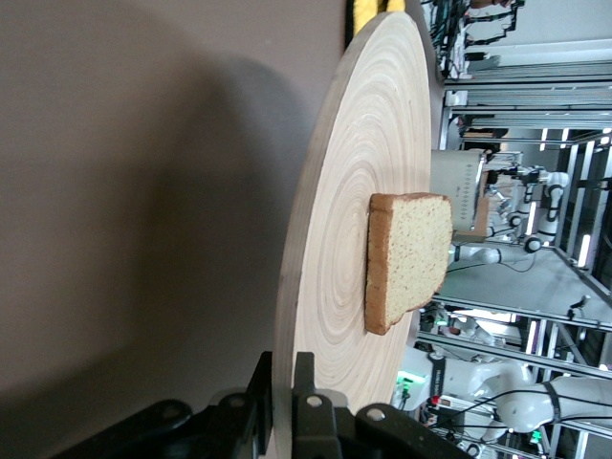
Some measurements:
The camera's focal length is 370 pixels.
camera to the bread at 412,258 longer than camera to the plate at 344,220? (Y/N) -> Y
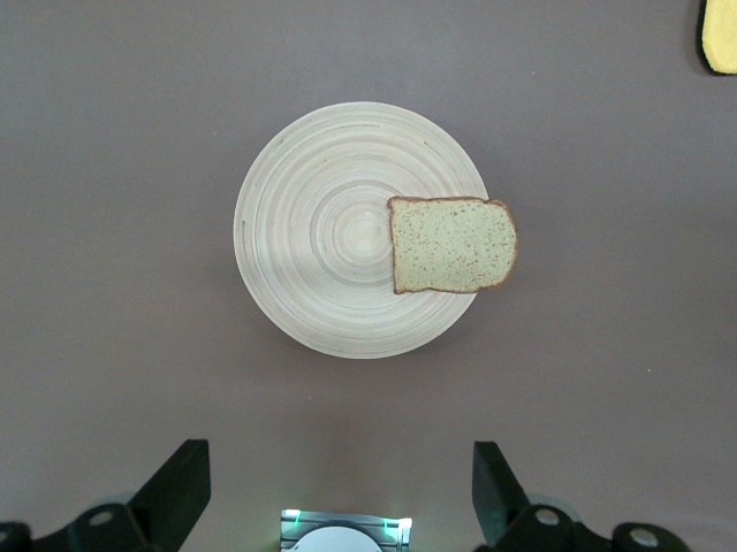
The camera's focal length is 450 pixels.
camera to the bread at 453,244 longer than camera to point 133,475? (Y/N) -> N
